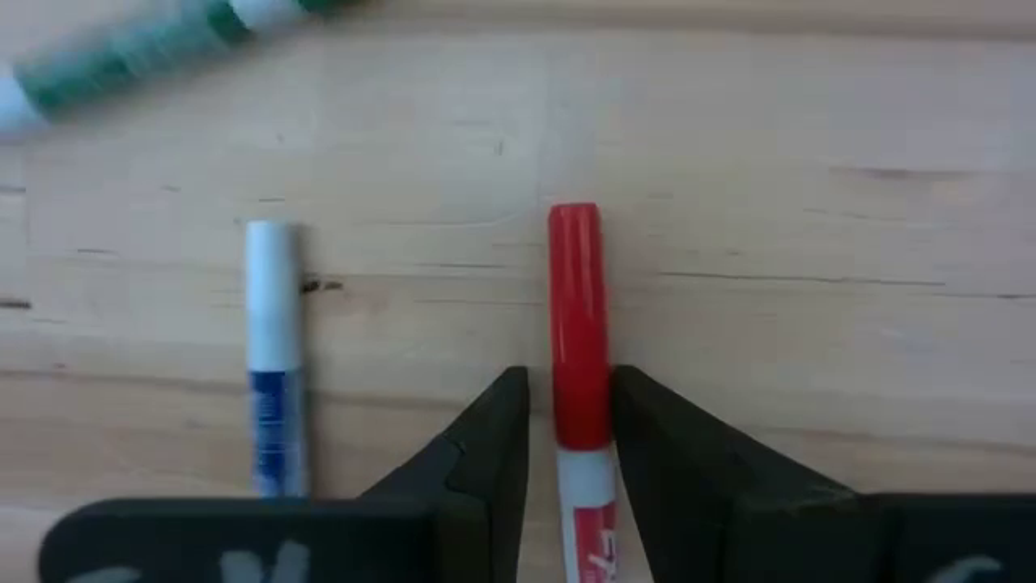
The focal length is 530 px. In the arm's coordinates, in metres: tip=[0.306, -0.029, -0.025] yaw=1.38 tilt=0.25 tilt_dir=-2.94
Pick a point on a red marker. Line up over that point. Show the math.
Red marker: pixel (575, 339)
Where the gripper would land: (571, 384)
Error right in the picture ≈ 0.000 m
Error up in the picture ≈ 0.013 m
Picture right, in the arm's axes = (cos(yaw), sin(yaw)) = (cos(1.38), sin(1.38)) = (0.190, 0.982)
Picture up, in the arm's axes = (-sin(yaw), cos(yaw)) = (-0.982, 0.190)
Move = error right × picture right + error up × picture up = 0.000 × (0.190, 0.982) + 0.013 × (-0.982, 0.190) = (-0.013, 0.002) m
Goal = tip + move = (0.306, -0.029) + (-0.013, 0.002) = (0.293, -0.027) m
Length of the move = √((-0.013)² + 0.002²) = 0.013 m
Lined up already (within 0.02 m)? 0.013 < 0.02, so yes
